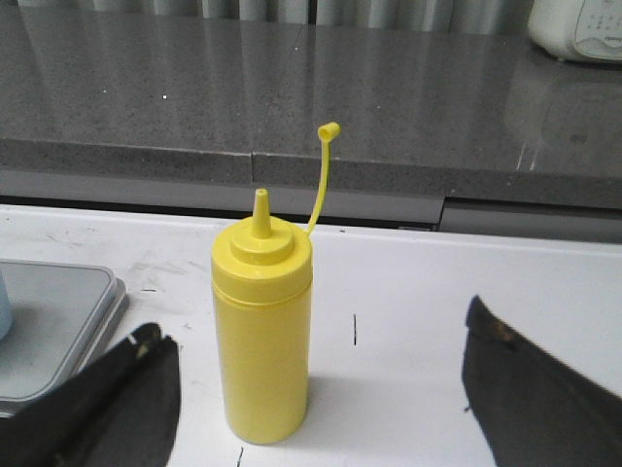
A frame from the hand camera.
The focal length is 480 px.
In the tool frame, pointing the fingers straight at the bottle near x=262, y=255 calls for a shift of 0.029 m to the left and 0.040 m down.
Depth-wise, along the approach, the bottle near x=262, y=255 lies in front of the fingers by 0.145 m.
